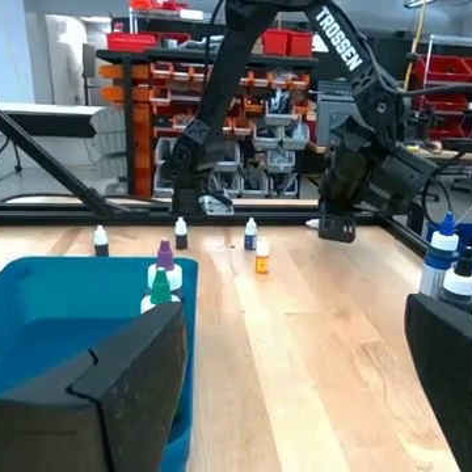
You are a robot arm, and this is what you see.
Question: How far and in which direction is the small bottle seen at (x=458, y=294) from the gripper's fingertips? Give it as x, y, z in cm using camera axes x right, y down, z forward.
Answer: (16.6, 3.1, 26.1)

